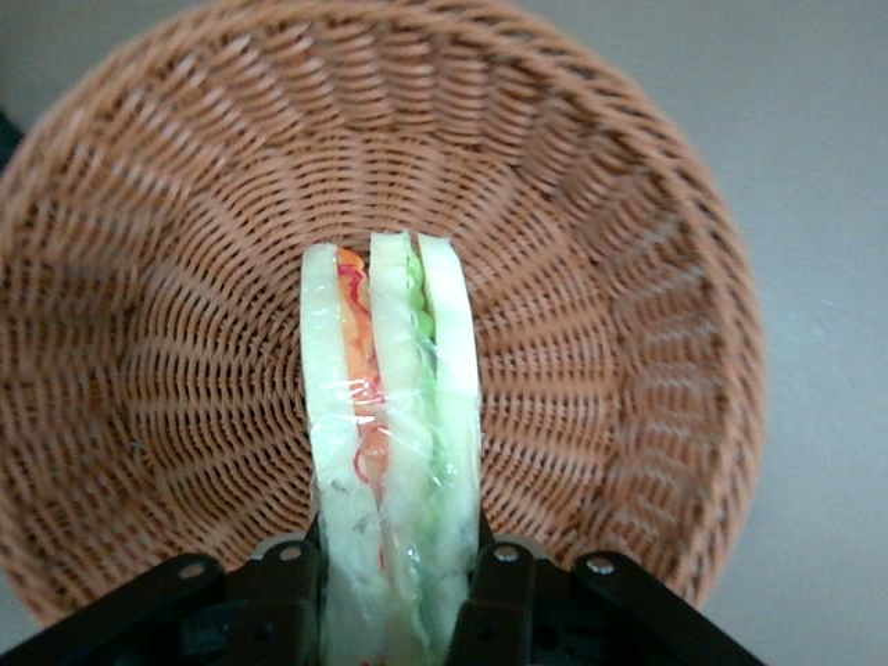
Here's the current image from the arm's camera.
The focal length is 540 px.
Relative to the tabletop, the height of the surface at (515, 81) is 1.9 inches.
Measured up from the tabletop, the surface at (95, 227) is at 1.3 inches.
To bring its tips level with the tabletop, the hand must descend 3.4 inches.
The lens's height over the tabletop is 9.6 inches.
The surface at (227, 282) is 0.6 inches above the tabletop.
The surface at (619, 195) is 1.6 inches above the tabletop.
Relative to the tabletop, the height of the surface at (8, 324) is 1.8 inches.
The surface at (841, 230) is 0.0 inches above the tabletop.
